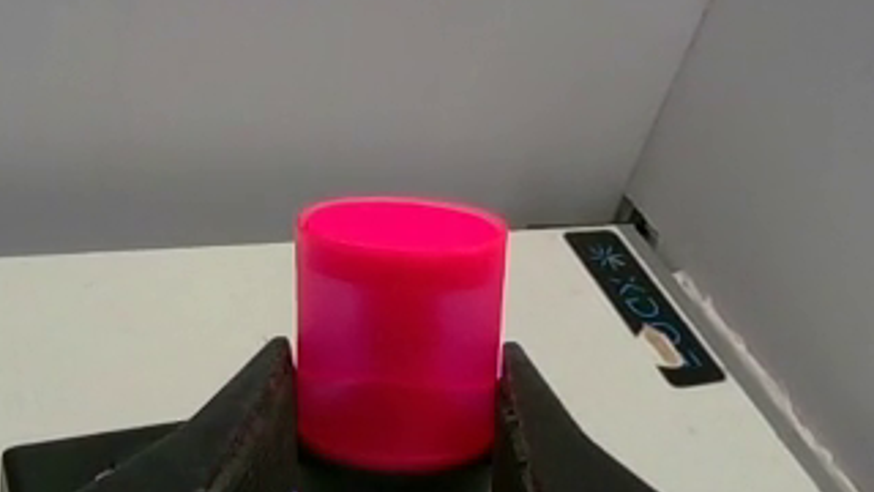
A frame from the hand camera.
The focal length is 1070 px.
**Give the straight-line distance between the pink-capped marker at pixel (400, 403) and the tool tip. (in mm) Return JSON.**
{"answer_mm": 20}

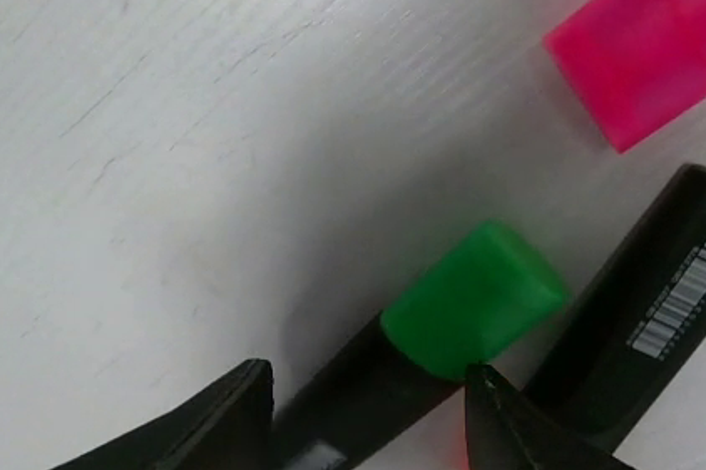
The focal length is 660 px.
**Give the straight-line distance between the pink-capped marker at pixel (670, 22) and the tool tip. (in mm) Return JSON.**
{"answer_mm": 92}

